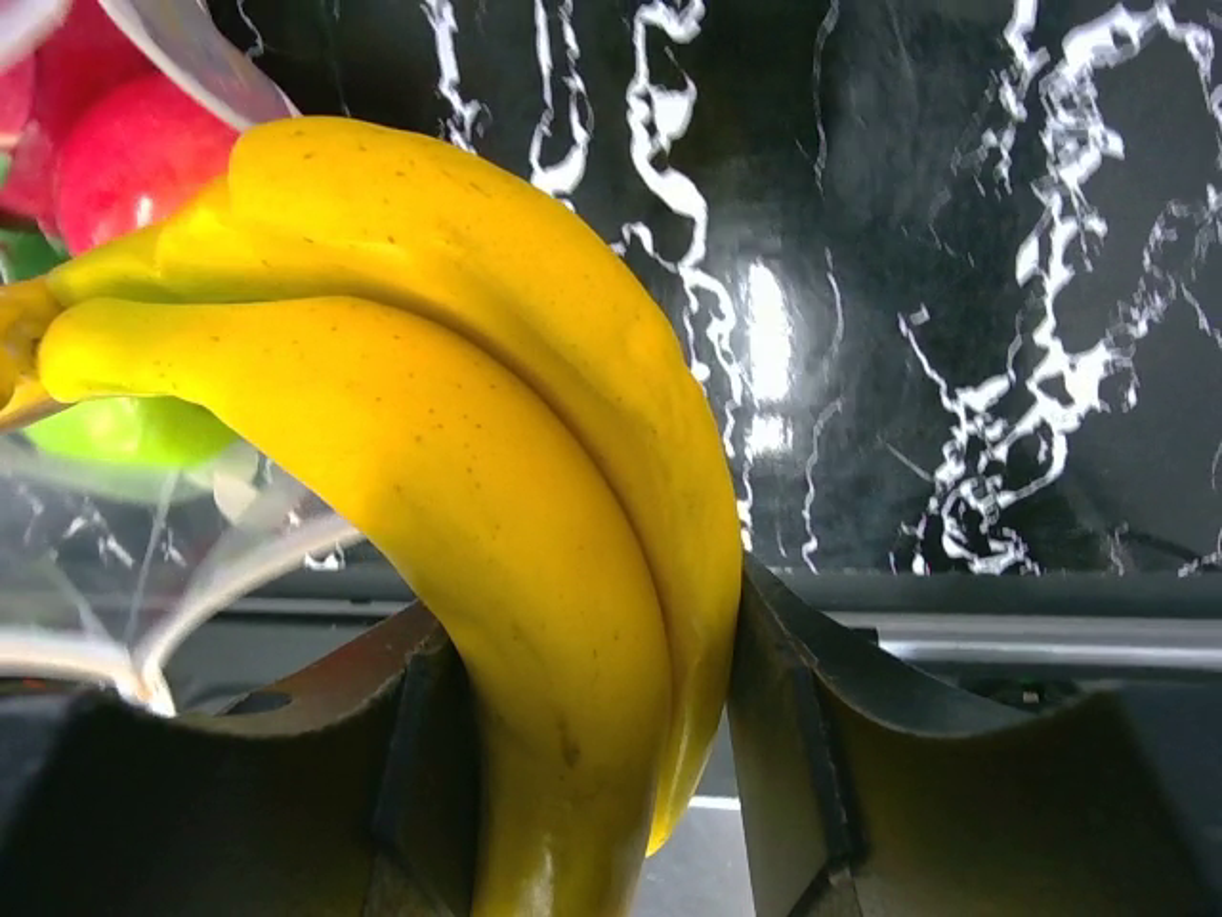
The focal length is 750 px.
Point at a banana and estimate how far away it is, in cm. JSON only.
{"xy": [430, 447], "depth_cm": 8.0}
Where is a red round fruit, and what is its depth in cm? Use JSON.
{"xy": [146, 148], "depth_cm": 21.6}
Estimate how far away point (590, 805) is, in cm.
9.3
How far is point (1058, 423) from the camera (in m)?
0.296
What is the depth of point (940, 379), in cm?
29.4
